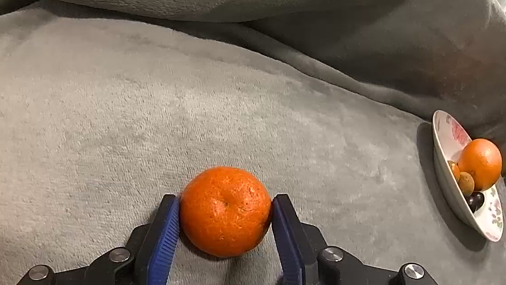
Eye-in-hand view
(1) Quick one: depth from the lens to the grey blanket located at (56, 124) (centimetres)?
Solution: ~12.4 centimetres
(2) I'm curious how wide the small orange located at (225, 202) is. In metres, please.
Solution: ~0.037 metres
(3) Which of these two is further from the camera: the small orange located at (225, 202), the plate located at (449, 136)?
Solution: the plate
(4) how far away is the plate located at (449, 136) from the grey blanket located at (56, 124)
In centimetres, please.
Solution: ~40.4 centimetres
